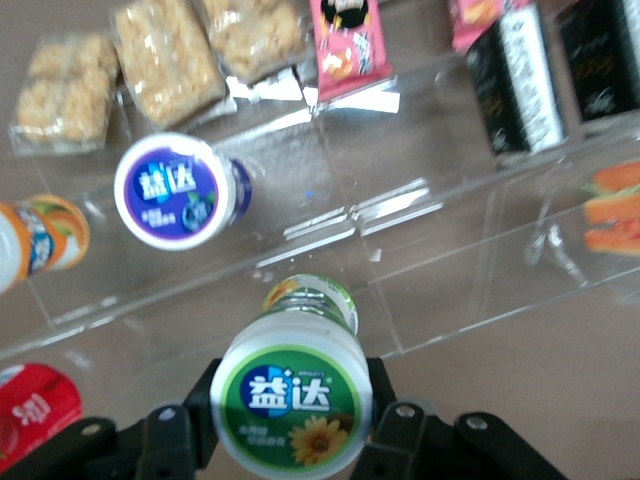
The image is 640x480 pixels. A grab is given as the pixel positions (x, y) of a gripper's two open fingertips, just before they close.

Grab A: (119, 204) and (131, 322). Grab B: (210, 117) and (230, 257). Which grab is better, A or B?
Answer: B

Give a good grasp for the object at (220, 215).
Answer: [[189, 121], [197, 261]]

